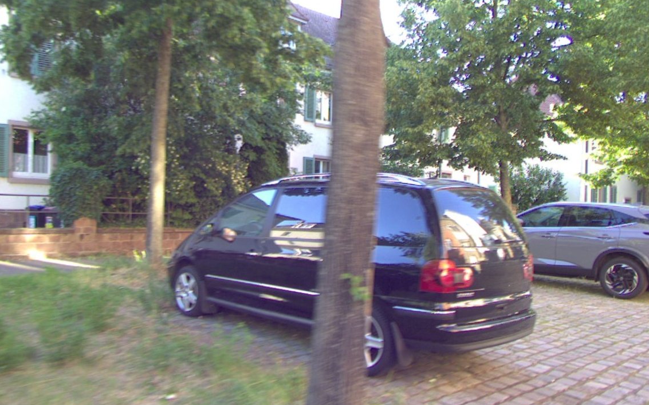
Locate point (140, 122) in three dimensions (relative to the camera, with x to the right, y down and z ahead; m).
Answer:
(-3.47, -1.46, 10.39)

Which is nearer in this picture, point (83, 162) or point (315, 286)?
point (315, 286)

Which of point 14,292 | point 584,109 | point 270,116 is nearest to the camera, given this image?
point 14,292

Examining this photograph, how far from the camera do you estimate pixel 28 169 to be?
14.5 metres

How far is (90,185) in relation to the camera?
1140 centimetres

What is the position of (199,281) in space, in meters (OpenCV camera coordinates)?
(-1.54, 0.94, 6.84)

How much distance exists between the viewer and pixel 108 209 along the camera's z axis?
1252cm

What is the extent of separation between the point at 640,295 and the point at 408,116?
7366 millimetres

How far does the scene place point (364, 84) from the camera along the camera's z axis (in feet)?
9.83

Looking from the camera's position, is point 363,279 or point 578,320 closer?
point 363,279

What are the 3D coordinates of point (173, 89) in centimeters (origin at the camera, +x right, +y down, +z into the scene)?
(-256, -185, 946)

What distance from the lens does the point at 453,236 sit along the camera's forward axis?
4.79m

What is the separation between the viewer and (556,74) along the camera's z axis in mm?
16395

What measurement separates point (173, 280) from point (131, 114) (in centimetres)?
546

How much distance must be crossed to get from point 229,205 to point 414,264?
9.03 ft

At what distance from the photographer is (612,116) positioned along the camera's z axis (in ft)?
51.7

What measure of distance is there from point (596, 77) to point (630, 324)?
895cm

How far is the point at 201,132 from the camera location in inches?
498

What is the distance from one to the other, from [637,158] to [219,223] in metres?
25.4

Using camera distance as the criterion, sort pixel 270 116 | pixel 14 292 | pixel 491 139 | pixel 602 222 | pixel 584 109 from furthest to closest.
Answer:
pixel 491 139 → pixel 584 109 → pixel 270 116 → pixel 602 222 → pixel 14 292

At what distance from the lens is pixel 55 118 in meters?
12.6

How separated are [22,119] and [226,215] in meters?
10.5
